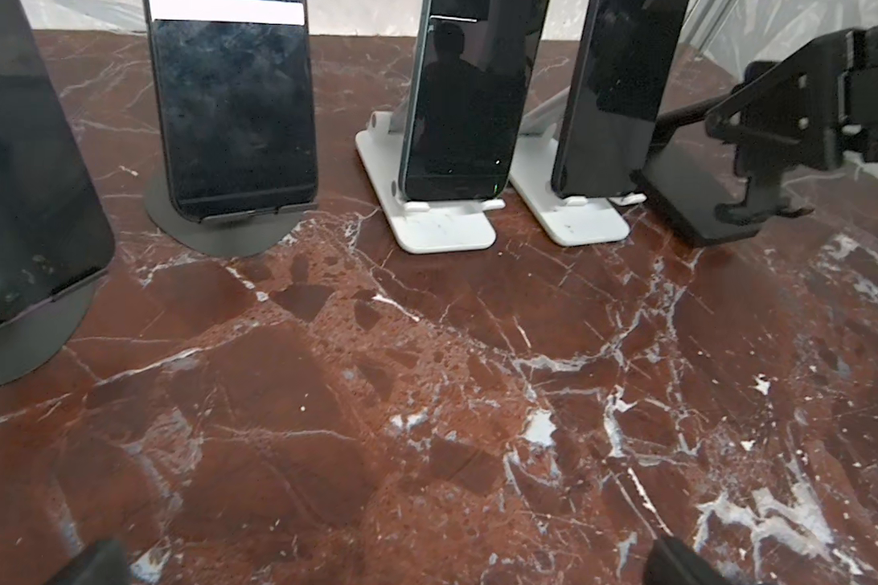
Q: tool tip to the round-based stand located at (23, 345), distance please
[a] 8 inches
[b] 14 inches
A: a
Q: How much distance separates the camera from the black stand located at (704, 194)?
[a] 9 inches
[b] 17 inches
A: b
Q: Lateral offset direction of the black stand located at (704, 194) relative to the TCP: left or right?
[a] left
[b] right
A: b
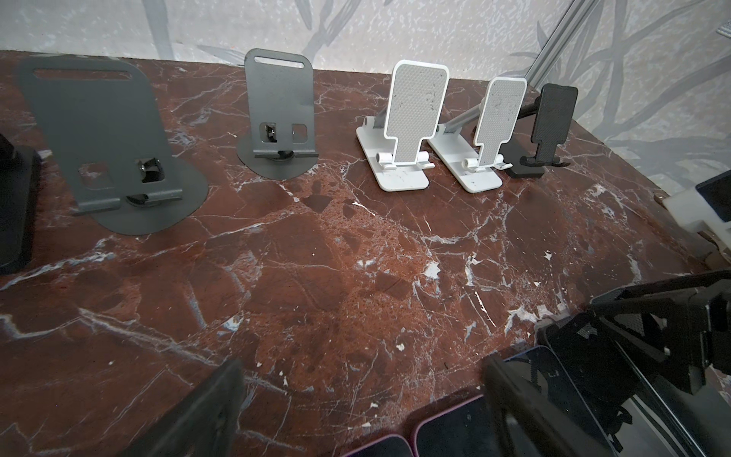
Q: tool tip to the black stand located at (554, 105), distance please
[a] 9 inches
[b] 16 inches
A: b
